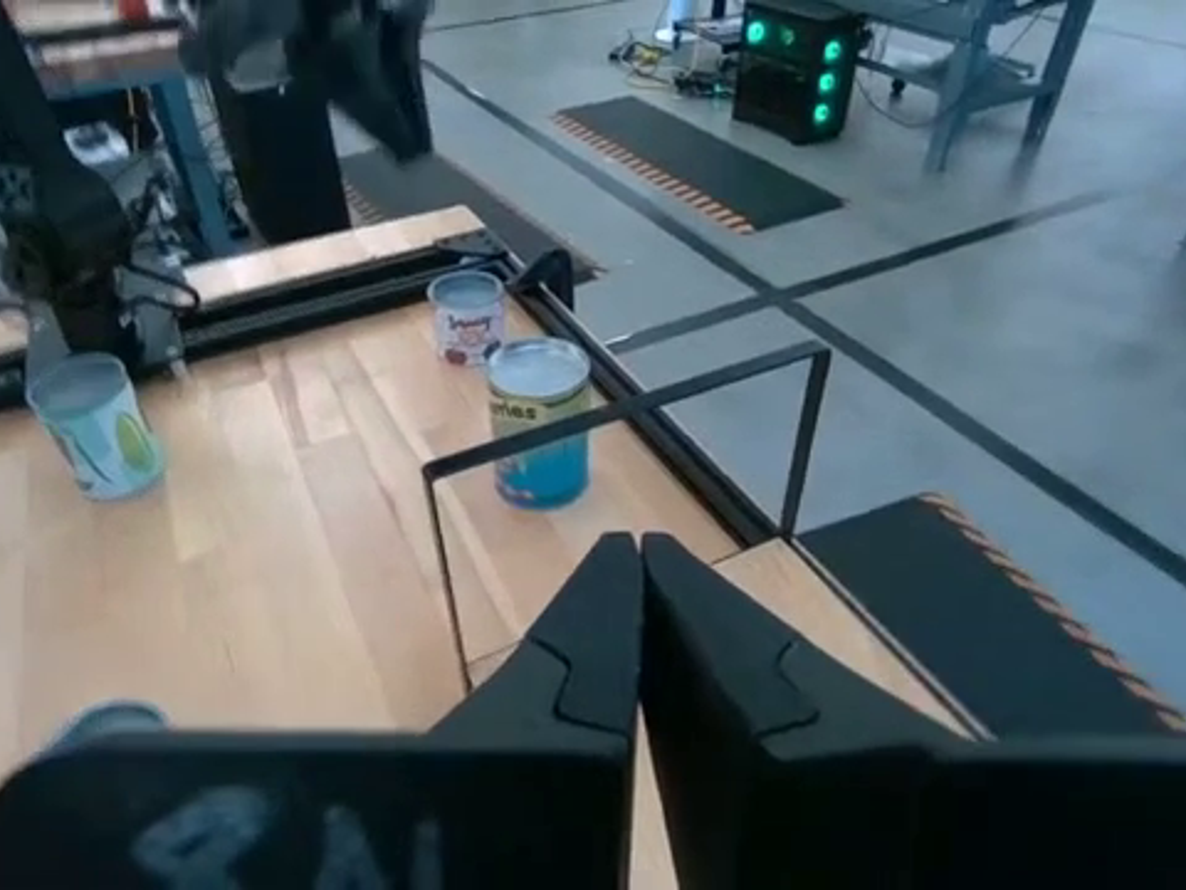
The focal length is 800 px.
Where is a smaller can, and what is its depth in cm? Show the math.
Location: (468, 320)
Endpoints: (468, 270), (468, 362)
Apparent size = 362 − 270 = 92 px
True size ≈ 8.2 cm
Distance from the camera = focal length × true size ÷ apparent size = 800 × 8.2 ÷ 92 = 71.3 cm
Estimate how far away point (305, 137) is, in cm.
249.5
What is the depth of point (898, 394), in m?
2.045
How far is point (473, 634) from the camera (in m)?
0.479
